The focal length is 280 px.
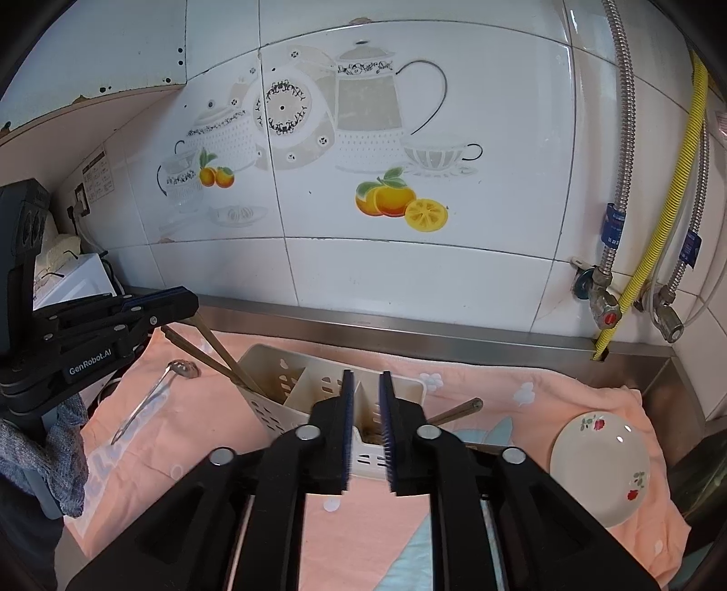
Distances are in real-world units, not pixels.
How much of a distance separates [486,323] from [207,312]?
0.45m

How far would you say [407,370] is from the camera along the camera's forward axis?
0.37 meters

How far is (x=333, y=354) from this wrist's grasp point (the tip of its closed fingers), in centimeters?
27.1

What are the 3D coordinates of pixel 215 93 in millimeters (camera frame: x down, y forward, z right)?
(-266, 232, -182)

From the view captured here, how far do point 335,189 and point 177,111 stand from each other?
0.884ft

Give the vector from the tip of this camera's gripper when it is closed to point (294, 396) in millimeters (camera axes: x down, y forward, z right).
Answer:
(59, 158, -75)

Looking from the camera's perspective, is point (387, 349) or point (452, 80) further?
point (387, 349)

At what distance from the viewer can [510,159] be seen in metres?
0.22

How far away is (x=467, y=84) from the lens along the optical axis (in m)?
0.18

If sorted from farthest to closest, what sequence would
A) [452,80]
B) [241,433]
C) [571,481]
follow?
[241,433], [571,481], [452,80]

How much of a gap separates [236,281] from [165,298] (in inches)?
10.86

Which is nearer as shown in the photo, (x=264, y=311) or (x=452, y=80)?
(x=452, y=80)

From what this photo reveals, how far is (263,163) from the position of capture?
0.931ft

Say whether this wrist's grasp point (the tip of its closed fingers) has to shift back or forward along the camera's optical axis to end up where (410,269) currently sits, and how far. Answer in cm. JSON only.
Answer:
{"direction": "forward", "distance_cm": 19.6}

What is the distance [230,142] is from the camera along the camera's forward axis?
27.2cm

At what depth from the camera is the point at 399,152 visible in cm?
24.6

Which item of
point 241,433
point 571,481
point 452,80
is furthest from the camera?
point 241,433

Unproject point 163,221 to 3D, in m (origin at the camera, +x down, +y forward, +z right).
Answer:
(-0.151, 0.375, -0.344)

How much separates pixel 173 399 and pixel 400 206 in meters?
0.47

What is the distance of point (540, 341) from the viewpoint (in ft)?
1.03

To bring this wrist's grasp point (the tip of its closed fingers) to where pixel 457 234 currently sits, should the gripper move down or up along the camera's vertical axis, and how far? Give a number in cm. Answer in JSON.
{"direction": "up", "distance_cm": 11.7}

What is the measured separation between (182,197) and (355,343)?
0.34 meters

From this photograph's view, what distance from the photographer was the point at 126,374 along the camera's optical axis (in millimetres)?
402

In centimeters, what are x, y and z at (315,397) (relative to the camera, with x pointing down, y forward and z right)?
(10.4, 31.6, -5.6)

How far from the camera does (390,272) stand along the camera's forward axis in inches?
13.18

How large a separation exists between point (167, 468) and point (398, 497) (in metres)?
0.34

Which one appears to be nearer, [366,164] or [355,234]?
[366,164]
